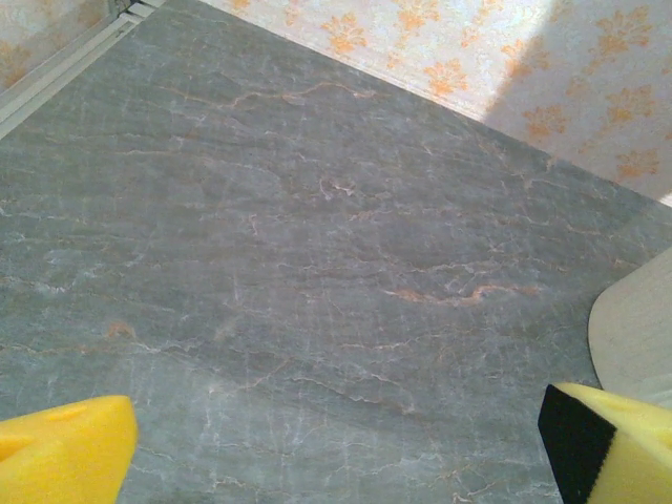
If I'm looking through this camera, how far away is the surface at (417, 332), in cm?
36.2 centimetres

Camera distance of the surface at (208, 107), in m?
0.436 metres

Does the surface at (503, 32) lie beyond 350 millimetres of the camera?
Yes

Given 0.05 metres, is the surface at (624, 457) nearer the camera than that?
No

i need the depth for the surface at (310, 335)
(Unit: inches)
13.1 inches

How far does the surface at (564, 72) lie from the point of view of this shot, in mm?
490 millimetres

